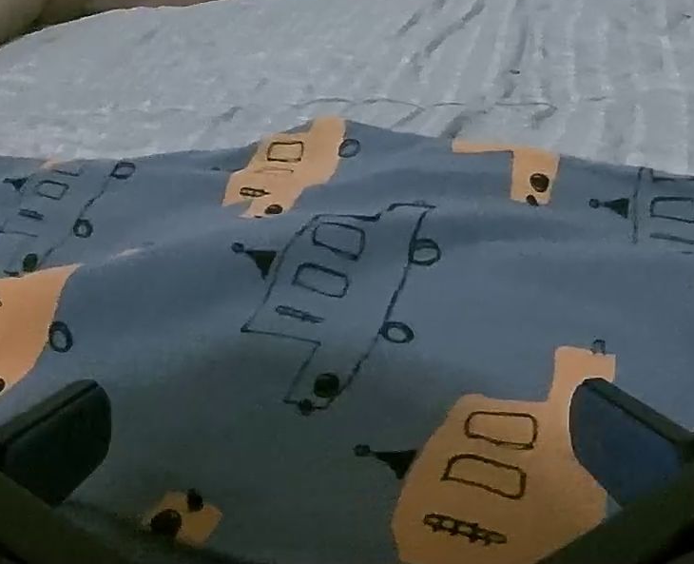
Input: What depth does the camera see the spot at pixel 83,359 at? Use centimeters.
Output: Around 21.1 centimeters.
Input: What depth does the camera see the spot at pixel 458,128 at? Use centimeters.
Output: Around 33.4 centimeters.
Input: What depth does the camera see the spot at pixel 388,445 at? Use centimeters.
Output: Around 16.6 centimeters.
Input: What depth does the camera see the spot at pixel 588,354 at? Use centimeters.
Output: Around 18.3 centimeters.
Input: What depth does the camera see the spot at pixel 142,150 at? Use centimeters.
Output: Around 38.0 centimeters.
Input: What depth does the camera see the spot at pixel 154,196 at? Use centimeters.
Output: Around 29.5 centimeters.
